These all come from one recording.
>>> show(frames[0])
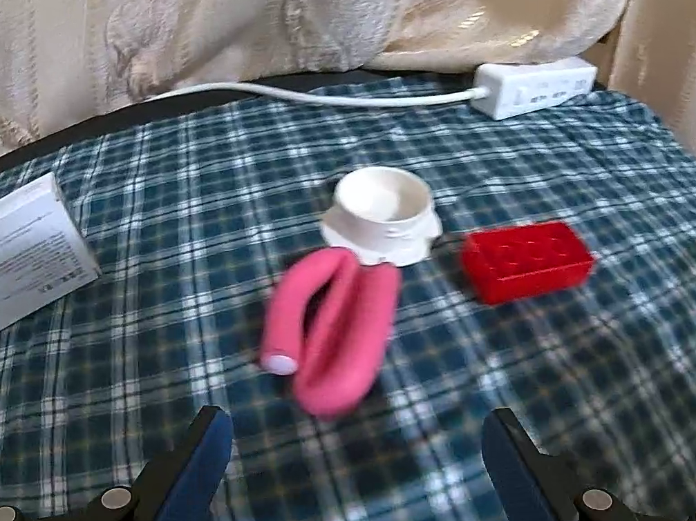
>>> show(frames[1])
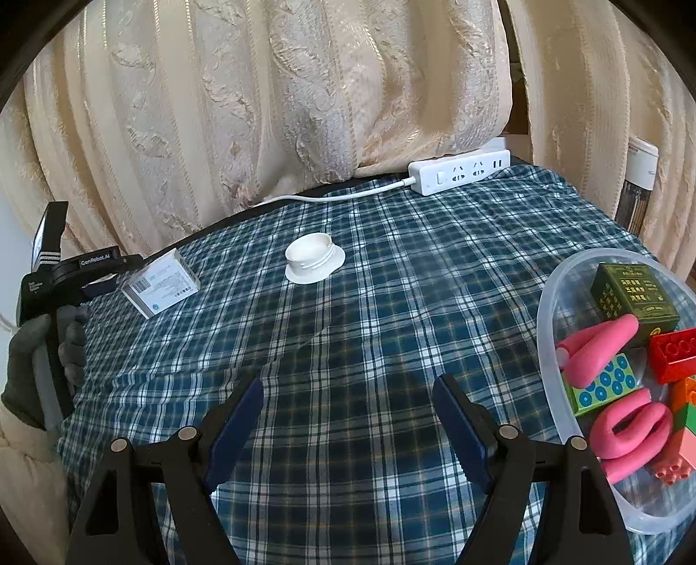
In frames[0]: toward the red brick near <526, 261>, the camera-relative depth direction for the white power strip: closer
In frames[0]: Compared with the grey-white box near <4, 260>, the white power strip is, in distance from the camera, farther.
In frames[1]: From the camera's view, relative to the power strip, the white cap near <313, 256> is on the left.
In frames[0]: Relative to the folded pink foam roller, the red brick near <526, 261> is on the right in the image.
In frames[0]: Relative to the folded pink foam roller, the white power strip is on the right in the image.
